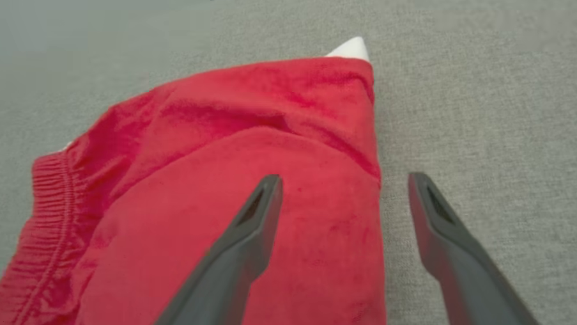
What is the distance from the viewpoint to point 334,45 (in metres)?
0.224

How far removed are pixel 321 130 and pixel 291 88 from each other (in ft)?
0.098

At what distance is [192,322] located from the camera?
0.064 meters

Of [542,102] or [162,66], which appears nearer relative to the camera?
[542,102]

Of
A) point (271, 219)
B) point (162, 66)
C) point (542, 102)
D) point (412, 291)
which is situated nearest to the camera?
point (271, 219)

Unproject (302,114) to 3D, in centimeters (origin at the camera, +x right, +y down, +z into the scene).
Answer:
(0.7, -2.1, 14.3)

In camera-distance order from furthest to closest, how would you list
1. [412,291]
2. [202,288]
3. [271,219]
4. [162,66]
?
1. [162,66]
2. [412,291]
3. [271,219]
4. [202,288]

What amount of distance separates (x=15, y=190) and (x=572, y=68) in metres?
0.385

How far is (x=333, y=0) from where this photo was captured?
26.2 cm

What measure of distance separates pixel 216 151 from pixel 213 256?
8.0cm

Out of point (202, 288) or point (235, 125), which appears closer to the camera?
point (202, 288)

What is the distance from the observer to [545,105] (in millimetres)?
151

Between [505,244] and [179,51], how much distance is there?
280mm

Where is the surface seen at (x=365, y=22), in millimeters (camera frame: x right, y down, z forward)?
(58, -106, 231)

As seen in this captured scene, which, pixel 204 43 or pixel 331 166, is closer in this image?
pixel 331 166

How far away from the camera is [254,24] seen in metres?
0.277

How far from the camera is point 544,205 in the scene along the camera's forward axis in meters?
0.128

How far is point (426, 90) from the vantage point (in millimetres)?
180

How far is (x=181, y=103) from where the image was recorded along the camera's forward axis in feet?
0.535

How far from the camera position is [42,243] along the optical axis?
164mm

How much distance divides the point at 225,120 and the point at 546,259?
0.514 feet

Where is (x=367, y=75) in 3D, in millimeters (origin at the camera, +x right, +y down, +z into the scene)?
(39, -43, 152)

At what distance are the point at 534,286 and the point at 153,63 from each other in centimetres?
30.8
